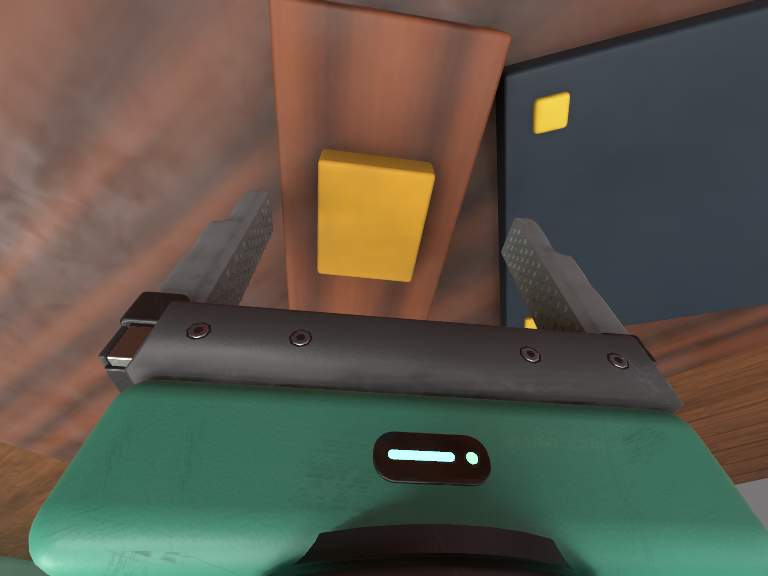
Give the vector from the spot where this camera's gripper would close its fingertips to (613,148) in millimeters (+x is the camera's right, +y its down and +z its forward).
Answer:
(107, -37, 4)

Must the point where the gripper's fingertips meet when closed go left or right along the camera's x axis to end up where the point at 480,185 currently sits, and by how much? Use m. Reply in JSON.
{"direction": "right", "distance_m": 0.051}

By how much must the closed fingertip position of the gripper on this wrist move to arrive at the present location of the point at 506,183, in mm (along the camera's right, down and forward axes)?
(59, -24, 16)

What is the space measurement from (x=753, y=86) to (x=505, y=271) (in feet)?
0.43

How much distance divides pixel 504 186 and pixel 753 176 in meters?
0.13

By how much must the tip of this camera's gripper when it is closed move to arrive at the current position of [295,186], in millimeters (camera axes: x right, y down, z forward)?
(-47, -18, 3)

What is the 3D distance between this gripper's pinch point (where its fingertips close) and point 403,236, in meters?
0.008

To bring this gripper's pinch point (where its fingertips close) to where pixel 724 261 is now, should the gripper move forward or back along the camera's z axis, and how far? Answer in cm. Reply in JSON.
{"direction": "forward", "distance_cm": 4.9}

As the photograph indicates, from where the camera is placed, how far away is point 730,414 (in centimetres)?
185.2

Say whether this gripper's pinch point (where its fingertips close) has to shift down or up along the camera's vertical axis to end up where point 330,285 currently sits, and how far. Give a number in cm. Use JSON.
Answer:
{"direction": "down", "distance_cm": 2.9}

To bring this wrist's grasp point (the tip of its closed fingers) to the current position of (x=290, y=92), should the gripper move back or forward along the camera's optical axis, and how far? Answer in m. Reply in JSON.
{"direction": "back", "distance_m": 0.023}

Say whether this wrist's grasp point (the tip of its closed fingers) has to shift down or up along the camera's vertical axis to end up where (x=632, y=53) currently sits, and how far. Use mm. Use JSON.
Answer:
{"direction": "up", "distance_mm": 66}

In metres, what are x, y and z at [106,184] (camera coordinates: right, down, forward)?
(-0.157, -0.058, 0.195)

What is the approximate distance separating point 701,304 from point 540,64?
203mm

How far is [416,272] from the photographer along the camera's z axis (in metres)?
0.20

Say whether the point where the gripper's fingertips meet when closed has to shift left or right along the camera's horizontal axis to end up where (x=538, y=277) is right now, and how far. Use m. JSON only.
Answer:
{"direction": "right", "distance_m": 0.055}

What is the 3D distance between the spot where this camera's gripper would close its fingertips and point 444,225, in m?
0.03

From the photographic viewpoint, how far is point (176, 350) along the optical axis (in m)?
0.07

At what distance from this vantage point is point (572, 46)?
6.10 inches

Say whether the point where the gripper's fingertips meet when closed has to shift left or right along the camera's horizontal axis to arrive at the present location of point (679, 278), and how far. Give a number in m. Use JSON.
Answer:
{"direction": "right", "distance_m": 0.184}
